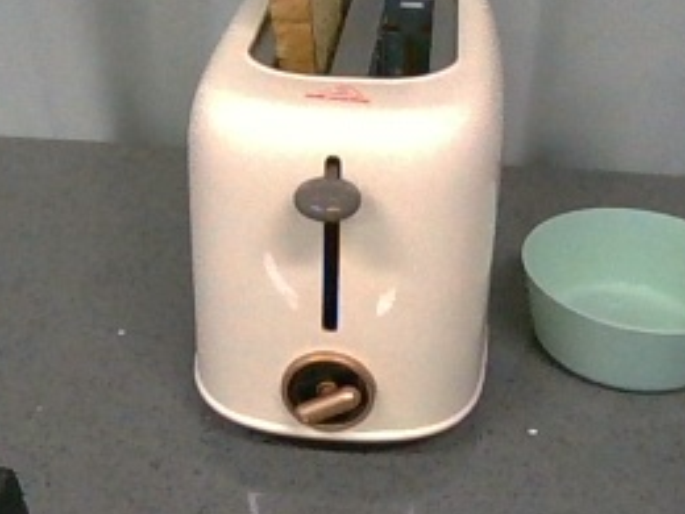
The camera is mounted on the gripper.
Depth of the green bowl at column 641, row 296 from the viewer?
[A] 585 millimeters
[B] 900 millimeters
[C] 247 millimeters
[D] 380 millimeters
[A] 585 millimeters
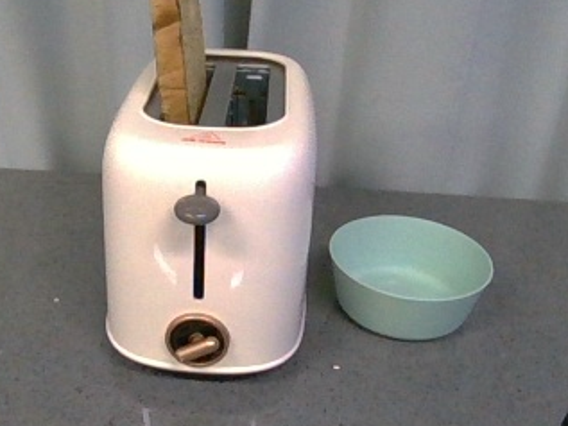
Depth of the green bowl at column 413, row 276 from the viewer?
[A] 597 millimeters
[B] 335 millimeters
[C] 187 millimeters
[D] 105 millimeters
[A] 597 millimeters
